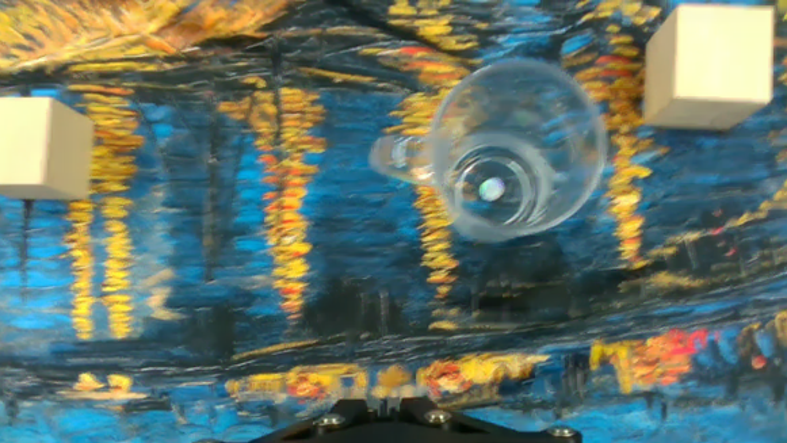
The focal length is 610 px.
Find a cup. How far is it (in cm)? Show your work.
Location: (508, 156)
Opposite edges: (451, 91), (549, 228)
Apparent span = sqrt((549 - 451)^2 + (228 - 91)^2) = 168 px
Real span: about 11.6 cm
Depth = focal length * real span / apparent span = 610 * 11.6 / 168 = 42.1 cm
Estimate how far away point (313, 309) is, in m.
0.442
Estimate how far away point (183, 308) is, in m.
0.447
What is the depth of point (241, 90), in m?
0.449
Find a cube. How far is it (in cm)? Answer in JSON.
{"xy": [26, 134], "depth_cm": 39.9}
